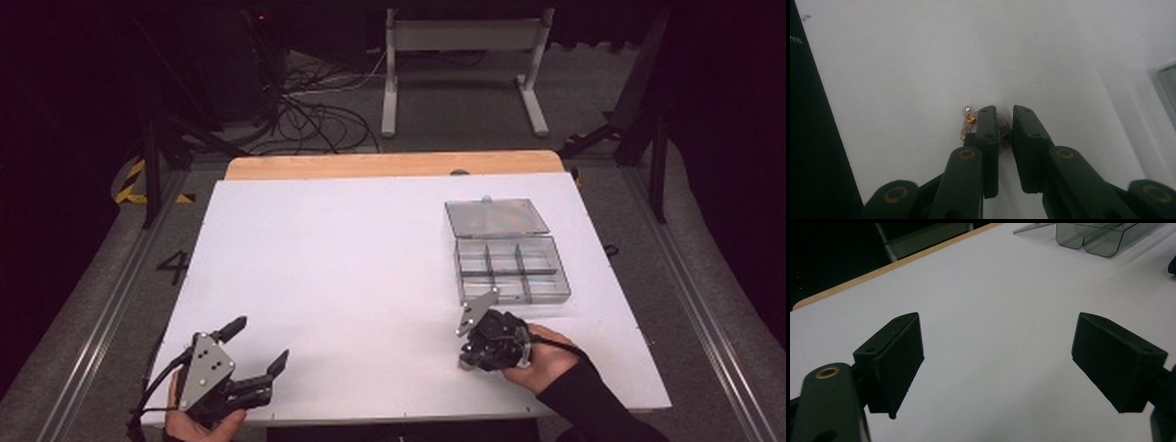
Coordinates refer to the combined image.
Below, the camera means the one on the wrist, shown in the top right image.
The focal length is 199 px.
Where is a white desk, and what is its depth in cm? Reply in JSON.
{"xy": [903, 68], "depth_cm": 11.5}
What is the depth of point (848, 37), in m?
0.117
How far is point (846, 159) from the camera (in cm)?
11.0
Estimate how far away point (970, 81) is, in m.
0.115
